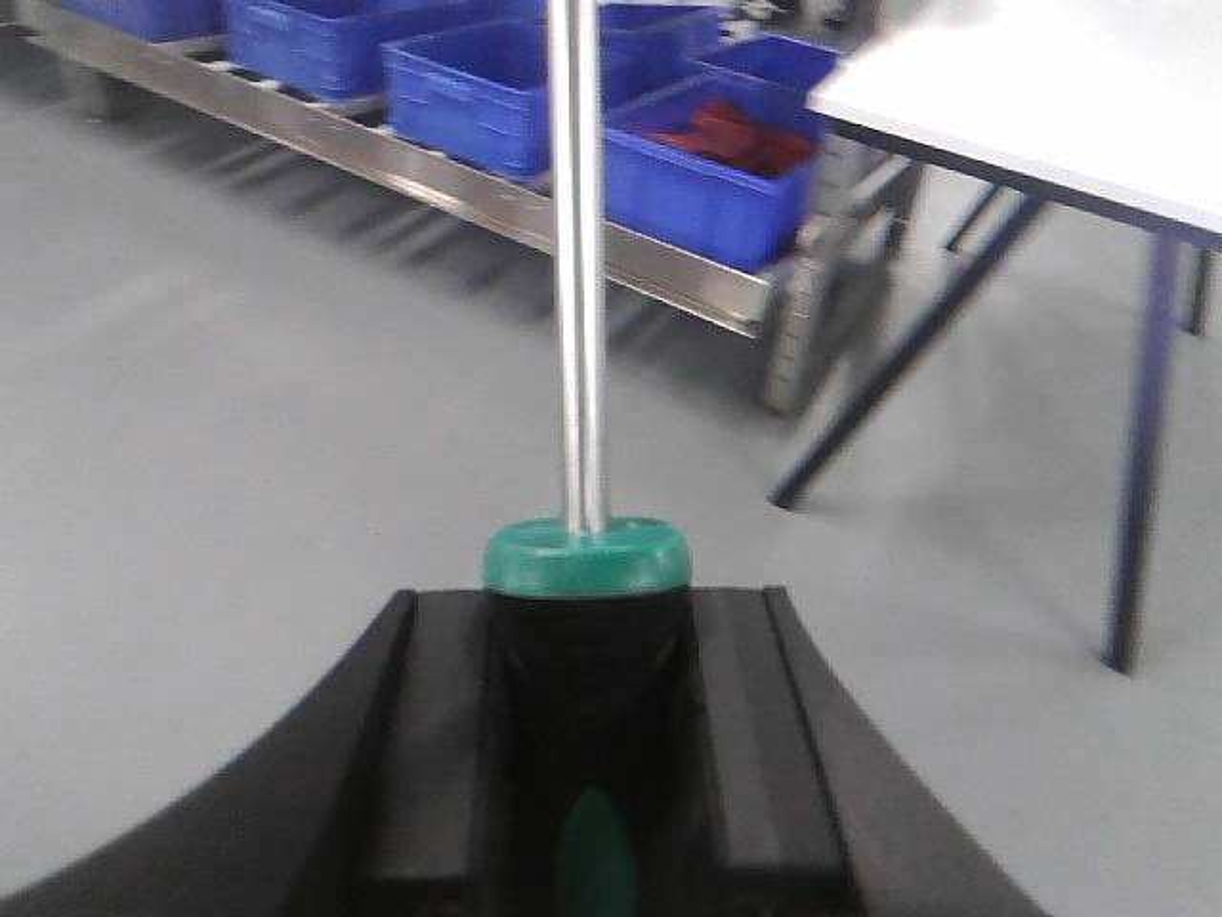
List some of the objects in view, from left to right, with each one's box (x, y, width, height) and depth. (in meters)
blue plastic bin: [384, 21, 248, 159], 1.678 m
blue plastic bin: [605, 76, 218, 195], 1.484 m
red cloth: [647, 99, 172, 79], 1.793 m
blue plastic bin: [695, 34, 145, 96], 2.051 m

